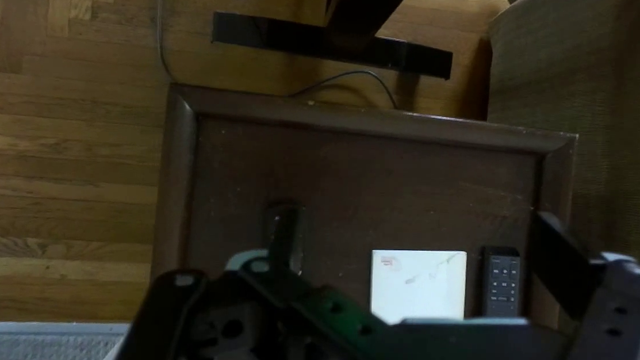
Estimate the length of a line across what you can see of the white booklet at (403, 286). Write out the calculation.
True size ≈ 12.2 cm
Edges: (371, 286), (464, 288)
Apparent size = √((464 − 371)² + (288 − 286)²) = 93 px
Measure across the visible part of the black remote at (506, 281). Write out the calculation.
True size ≈ 4.7 cm
Edges: (483, 281), (519, 282)
Apparent size = √((519 − 483)² + (282 − 281)²) = 36 px
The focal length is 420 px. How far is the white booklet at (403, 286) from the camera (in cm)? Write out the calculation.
Distance = focal length × true size / apparent size = 420 × 12.2 / 93 = 55.1 cm
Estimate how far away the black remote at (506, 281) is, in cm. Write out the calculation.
Distance = focal length × true size / apparent size = 420 × 4.7 / 36 = 54.8 cm
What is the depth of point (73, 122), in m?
1.139
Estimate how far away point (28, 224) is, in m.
1.149
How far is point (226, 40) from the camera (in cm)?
107.0
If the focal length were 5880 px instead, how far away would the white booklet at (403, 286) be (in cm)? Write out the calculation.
Distance = focal length × true size / apparent size = 5880 × 12.2 / 93 = 771.4 cm
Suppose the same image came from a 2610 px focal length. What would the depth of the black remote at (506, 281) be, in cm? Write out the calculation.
Distance = focal length × true size / apparent size = 2610 × 4.7 / 36 = 340.8 cm
